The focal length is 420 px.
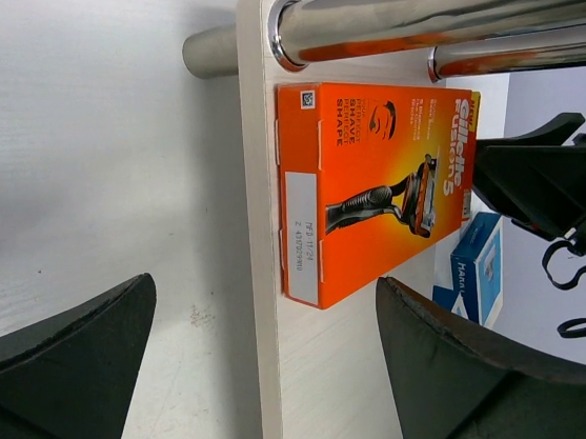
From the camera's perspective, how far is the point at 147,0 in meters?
0.199

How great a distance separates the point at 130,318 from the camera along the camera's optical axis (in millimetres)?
122

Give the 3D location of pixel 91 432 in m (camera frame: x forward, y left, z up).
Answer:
(0.095, 0.049, -0.051)

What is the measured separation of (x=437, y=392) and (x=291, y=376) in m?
0.140

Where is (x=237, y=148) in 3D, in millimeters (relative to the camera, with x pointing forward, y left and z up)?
(255, 34, 43)

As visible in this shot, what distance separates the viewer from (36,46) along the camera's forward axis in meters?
0.165

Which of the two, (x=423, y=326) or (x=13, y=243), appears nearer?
(x=423, y=326)

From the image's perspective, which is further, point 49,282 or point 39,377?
point 49,282

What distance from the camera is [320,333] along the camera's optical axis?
0.772 ft

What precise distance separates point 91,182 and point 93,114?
0.102 ft

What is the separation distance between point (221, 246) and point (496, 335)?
0.613 ft

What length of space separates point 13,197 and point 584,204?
34.0 cm

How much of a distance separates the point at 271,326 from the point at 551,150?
22.8 cm

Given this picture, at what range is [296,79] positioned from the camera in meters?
0.190

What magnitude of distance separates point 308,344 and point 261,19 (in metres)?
0.163

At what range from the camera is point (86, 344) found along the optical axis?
94mm

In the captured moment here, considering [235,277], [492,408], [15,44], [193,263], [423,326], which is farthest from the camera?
[235,277]

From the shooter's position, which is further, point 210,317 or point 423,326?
point 210,317

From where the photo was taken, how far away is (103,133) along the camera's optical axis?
0.191m

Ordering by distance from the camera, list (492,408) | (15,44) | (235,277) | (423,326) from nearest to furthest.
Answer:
(492,408) → (423,326) → (15,44) → (235,277)

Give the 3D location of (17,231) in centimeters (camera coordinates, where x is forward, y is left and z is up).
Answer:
(16.8, 11.5, -0.5)

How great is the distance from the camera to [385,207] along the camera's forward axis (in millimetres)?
221

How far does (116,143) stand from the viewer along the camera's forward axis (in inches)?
7.72
